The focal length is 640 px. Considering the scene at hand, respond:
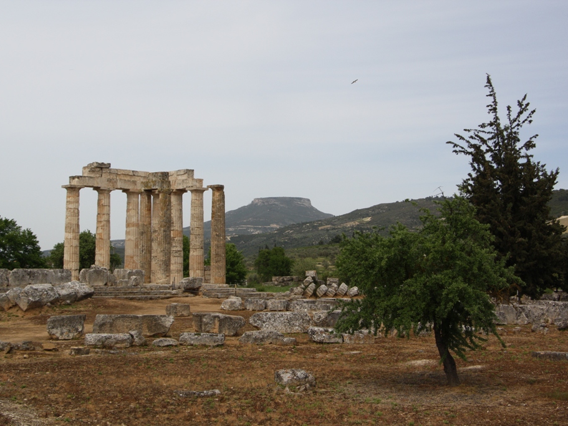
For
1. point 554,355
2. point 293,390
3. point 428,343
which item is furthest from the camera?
point 428,343

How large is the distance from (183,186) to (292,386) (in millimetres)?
27722

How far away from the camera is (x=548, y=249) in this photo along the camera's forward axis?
114 feet

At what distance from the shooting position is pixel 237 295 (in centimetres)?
3793

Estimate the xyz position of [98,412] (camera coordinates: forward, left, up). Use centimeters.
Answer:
(1154, 333, -359)

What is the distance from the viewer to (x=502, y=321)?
27.7 metres

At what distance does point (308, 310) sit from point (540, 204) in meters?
15.3

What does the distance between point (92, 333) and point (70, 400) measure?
846 centimetres

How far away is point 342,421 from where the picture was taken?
11.0 m

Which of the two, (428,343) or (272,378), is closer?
(272,378)

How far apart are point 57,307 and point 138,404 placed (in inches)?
667

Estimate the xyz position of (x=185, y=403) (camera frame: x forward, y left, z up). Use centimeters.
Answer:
(1241, 190, -368)

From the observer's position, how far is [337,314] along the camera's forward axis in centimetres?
2513

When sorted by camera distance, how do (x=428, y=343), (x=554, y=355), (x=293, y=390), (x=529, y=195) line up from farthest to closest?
1. (x=529, y=195)
2. (x=428, y=343)
3. (x=554, y=355)
4. (x=293, y=390)

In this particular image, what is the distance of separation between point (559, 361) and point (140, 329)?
41.8ft

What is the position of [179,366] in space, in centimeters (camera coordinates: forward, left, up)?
(1634, 265, -390)

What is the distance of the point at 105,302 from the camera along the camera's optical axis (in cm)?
3047

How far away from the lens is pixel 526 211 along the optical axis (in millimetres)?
35551

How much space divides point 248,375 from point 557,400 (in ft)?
22.1

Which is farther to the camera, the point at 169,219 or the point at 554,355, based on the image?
the point at 169,219

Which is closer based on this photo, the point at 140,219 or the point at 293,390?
the point at 293,390

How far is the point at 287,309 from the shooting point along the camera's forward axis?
30453 millimetres

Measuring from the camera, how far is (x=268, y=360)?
57.2 feet
